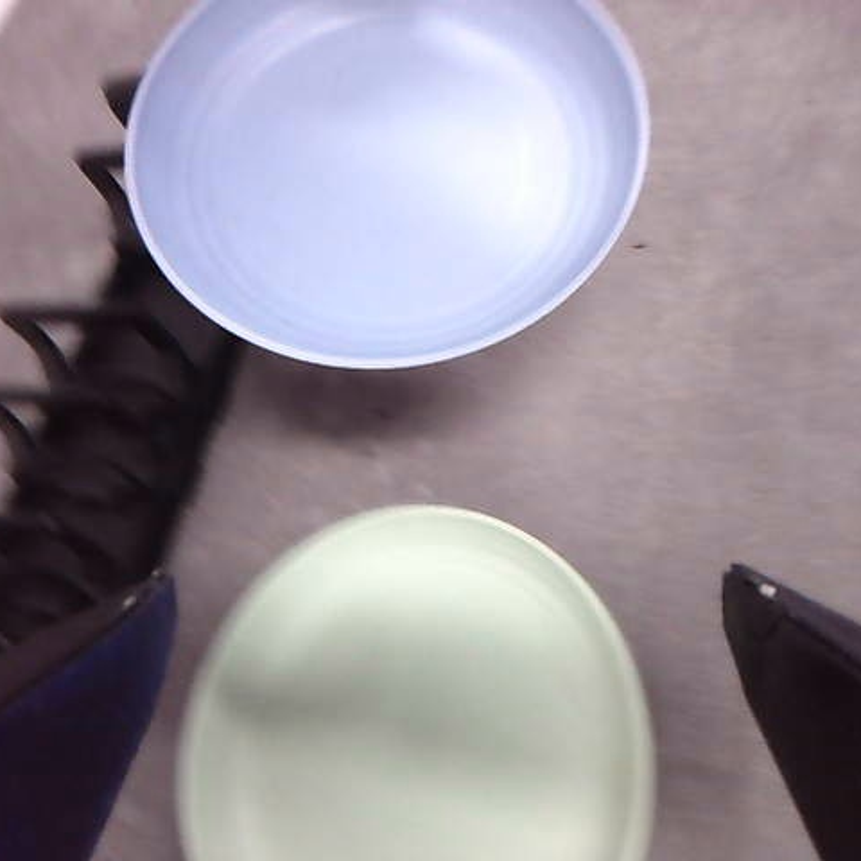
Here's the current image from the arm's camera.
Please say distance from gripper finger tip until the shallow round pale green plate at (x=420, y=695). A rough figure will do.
About 24 centimeters
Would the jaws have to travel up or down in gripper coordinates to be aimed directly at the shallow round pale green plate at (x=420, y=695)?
Down
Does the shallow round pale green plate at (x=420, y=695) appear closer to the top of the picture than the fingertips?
No
